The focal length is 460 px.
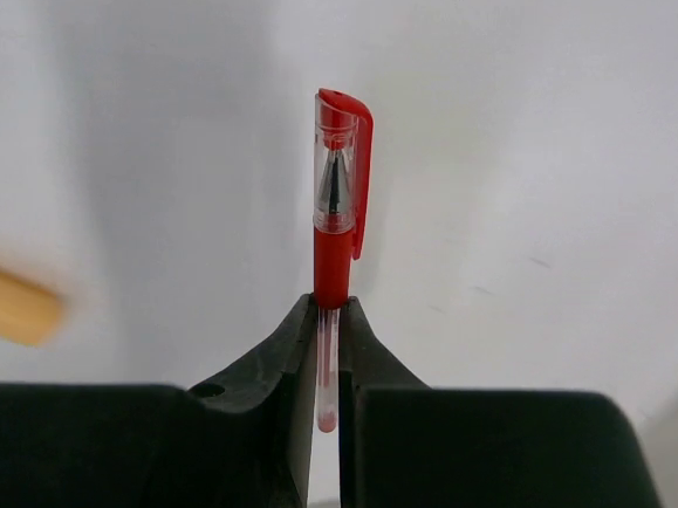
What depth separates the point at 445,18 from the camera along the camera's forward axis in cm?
15.4

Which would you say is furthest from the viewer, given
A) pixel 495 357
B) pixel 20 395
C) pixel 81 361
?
pixel 495 357

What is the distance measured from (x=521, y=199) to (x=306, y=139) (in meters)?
0.112

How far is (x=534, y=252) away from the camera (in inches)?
9.76

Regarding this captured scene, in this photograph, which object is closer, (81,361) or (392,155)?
(392,155)

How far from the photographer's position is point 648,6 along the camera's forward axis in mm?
167

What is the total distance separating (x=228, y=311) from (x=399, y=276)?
0.287 ft

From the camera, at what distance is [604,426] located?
3.2 cm

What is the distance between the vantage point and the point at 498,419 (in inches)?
1.27

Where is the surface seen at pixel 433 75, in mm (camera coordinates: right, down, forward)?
(35, -66, 167)

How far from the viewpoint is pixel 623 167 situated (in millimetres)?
220

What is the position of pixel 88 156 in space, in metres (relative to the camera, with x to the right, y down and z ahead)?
(-0.087, -0.034, 0.159)

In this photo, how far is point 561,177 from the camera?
215 mm

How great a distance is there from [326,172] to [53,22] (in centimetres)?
9.3

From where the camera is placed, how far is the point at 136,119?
15.5cm

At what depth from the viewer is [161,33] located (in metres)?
0.139

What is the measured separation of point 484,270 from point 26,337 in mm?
216

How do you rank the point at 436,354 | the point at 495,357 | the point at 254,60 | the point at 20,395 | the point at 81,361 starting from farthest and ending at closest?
1. the point at 495,357
2. the point at 436,354
3. the point at 81,361
4. the point at 254,60
5. the point at 20,395

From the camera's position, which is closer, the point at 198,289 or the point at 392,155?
the point at 392,155

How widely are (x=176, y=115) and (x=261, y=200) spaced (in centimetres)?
4.7

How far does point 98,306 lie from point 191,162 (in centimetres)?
8.5

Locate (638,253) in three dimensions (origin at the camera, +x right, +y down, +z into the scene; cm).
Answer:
(18.1, 0.0, 27.1)

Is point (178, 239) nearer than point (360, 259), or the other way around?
point (178, 239)
